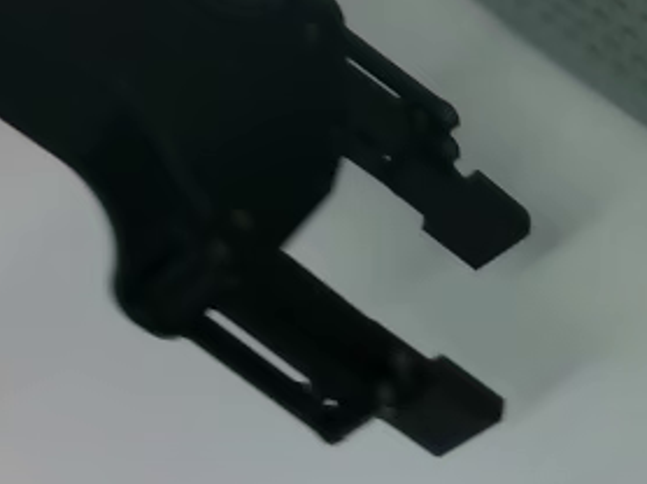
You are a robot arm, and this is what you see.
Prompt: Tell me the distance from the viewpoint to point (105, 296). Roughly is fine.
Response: 18 inches

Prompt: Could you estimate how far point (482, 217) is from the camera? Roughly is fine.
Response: 14 inches

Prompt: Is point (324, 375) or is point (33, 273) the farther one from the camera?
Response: point (33, 273)

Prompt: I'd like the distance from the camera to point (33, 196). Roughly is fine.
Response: 20 inches

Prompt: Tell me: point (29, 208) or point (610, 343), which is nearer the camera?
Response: point (610, 343)

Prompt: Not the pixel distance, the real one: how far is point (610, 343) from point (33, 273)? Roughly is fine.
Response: 8 inches

